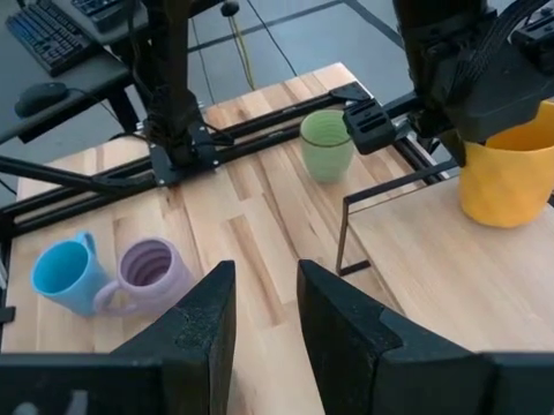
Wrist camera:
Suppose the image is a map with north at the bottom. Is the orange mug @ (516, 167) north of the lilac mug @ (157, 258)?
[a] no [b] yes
[a] no
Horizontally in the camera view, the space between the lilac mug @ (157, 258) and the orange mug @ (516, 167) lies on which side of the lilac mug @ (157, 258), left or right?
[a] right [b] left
[a] right
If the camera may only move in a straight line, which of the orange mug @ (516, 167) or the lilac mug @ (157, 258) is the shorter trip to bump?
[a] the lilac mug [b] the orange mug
[b] the orange mug
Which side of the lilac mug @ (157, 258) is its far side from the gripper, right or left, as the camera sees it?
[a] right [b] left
[b] left
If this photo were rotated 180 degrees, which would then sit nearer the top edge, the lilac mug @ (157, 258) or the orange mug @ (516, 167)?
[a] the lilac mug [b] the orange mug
[a] the lilac mug
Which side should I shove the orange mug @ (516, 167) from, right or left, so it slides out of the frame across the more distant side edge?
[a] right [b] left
[a] right
